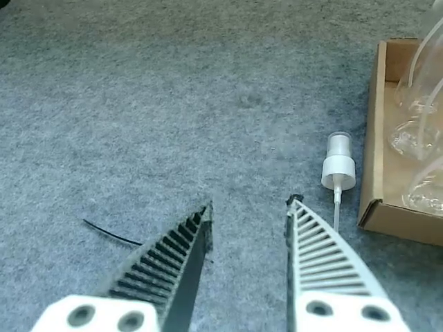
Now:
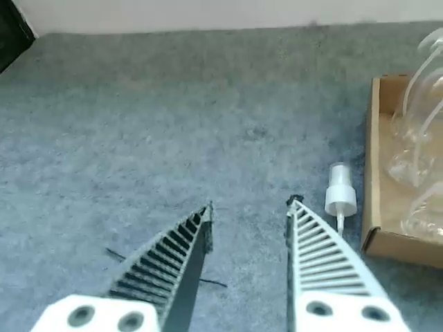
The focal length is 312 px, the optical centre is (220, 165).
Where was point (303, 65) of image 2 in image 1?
[303, 29]
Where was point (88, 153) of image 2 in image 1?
[68, 118]
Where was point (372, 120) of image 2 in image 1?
[377, 86]
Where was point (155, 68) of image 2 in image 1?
[143, 28]
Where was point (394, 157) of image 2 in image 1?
[398, 128]
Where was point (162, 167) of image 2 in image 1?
[147, 135]
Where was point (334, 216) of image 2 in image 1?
[331, 190]
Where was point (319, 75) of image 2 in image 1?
[320, 39]
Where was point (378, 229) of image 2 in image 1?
[380, 202]
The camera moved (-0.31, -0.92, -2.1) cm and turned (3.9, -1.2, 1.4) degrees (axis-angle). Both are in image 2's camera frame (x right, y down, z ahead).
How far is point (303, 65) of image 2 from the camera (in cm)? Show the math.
Match in image 1: (303, 29)
Lens distortion: small
With the camera's turn undone = (303, 29) rotated by (-3.9, 1.2, -1.4) degrees = (305, 51)
Disparity in y = 51 − 65 = -14 px
Pixels from centre = 51 − 165 = -114 px
Depth = (focal length × move down − pixels from centre × move ahead) ÷ disparity = (312 × (-0.92) − (-114) × (-2.1)) ÷ (-14) = (-287.04 − 239.4) ÷ (-14) = -526.44 ÷ (-14) = 37.6 cm
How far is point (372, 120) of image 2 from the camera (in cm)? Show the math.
Match in image 1: (377, 86)
Lens distortion: small
With the camera's turn undone = (377, 86) rotated by (-3.9, 1.2, -1.4) degrees = (381, 104)
Disparity in y = 104 − 120 = -16 px
Pixels from centre = 104 − 165 = -61 px
Depth = (focal length × move down − pixels from centre × move ahead) ÷ disparity = (312 × (-0.92) − (-61) × (-2.1)) ÷ (-16) = (-287.04 − 128.1) ÷ (-16) = -415.14 ÷ (-16) = 25.9 cm
